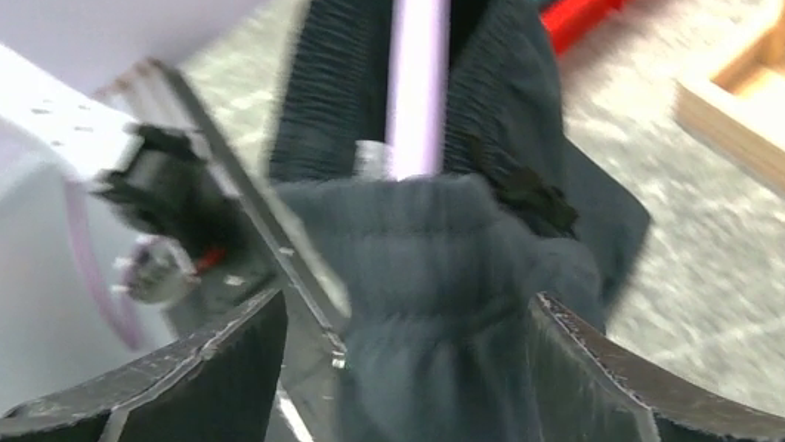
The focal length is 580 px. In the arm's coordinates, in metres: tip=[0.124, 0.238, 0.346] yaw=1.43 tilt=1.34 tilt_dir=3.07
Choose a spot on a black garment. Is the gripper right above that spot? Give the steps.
Black garment: pixel (442, 260)
Where the gripper would land: (429, 333)
Error right in the picture ≈ 0.008 m
Error up in the picture ≈ 0.017 m
Picture right, in the arm's axes = (cos(yaw), sin(yaw)) = (cos(1.43), sin(1.43)) = (0.140, 0.990)
Picture up, in the arm's axes = (-sin(yaw), cos(yaw)) = (-0.990, 0.140)
Move = error right * picture right + error up * picture up = 0.008 * (0.140, 0.990) + 0.017 * (-0.990, 0.140) = (-0.016, 0.010) m
Target = tip + move = (0.124, 0.238) + (-0.016, 0.010) = (0.108, 0.248) m
Length of the move = sqrt((-0.016)^2 + 0.010^2) = 0.019 m
Lined up (within 0.02 m)? 0.019 < 0.02, so yes
